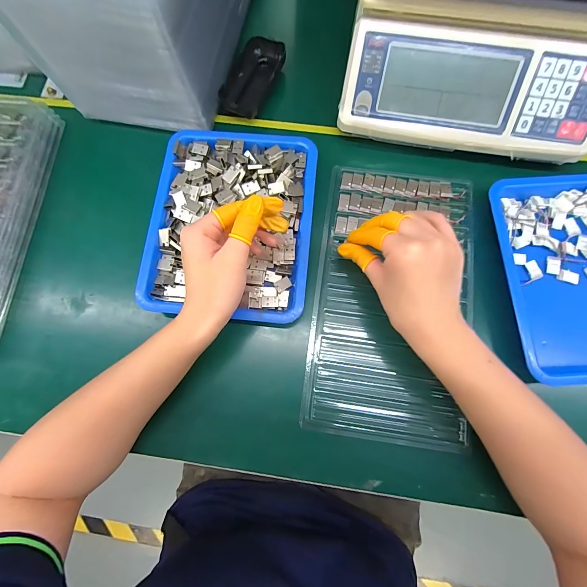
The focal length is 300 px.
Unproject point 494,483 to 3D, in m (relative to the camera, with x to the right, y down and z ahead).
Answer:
(0.185, 0.175, 0.277)

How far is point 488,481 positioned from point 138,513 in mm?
1152

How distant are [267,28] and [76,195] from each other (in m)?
0.34

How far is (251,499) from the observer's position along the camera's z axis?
0.40 m

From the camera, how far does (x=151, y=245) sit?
1.055 feet

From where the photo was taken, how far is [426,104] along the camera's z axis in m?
0.33

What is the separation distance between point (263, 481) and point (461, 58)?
1.922ft

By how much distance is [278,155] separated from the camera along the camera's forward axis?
1.128ft

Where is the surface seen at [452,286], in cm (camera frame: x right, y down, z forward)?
(12.9, -0.6, 24.3)

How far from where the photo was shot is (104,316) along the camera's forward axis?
330mm

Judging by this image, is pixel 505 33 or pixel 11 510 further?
pixel 505 33

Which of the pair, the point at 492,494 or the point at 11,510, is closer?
the point at 11,510

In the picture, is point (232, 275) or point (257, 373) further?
point (257, 373)

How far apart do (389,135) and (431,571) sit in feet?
4.10

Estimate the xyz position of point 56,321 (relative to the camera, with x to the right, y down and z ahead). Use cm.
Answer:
(-25.8, 3.0, 32.7)

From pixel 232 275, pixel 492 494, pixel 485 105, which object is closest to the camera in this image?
pixel 232 275

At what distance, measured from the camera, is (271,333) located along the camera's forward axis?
0.32 metres

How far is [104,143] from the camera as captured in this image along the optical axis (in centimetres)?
40.0

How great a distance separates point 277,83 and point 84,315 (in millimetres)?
374

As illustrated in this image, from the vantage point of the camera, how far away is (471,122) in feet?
1.07

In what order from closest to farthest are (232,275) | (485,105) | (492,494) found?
(232,275) < (492,494) < (485,105)

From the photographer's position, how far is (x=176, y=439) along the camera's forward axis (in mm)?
294

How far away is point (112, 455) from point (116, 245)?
0.791ft
